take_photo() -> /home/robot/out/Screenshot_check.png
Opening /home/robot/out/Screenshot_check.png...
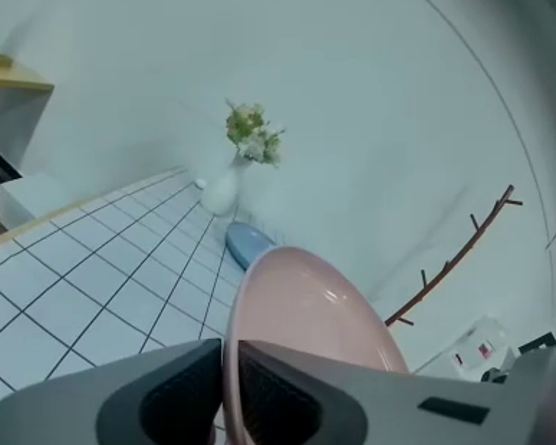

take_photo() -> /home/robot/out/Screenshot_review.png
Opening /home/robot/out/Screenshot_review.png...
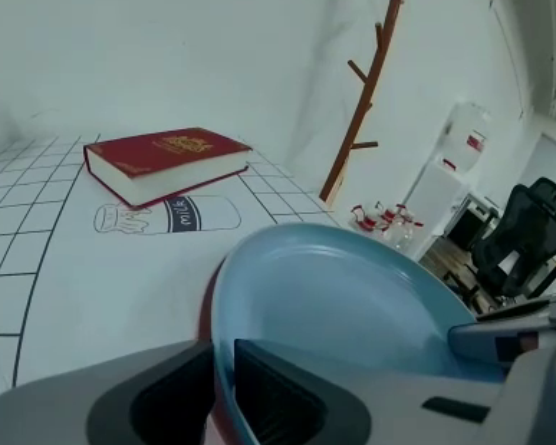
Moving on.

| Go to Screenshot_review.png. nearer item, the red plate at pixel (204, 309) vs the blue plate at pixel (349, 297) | the red plate |
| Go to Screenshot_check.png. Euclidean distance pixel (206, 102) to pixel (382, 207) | 36.0 inches |
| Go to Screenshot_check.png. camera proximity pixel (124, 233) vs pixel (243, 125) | pixel (124, 233) |
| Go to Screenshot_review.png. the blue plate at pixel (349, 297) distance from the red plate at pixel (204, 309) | 5.2 inches |
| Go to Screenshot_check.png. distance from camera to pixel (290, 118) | 33.7 inches |
